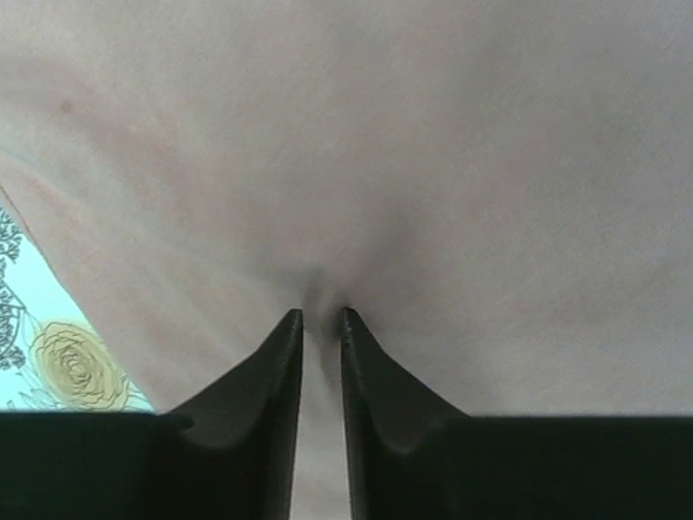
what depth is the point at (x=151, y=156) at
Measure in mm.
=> The camera is 152 millimeters from the point at (x=151, y=156).
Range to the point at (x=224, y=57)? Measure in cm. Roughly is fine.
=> Somewhere near 13 centimeters.
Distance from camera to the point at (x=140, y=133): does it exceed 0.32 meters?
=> No
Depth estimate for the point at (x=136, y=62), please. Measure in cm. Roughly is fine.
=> 14 centimeters from the camera.
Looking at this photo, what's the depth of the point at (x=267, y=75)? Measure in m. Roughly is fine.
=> Looks like 0.13 meters.
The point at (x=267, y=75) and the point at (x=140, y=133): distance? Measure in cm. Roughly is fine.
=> 4 centimeters or so.
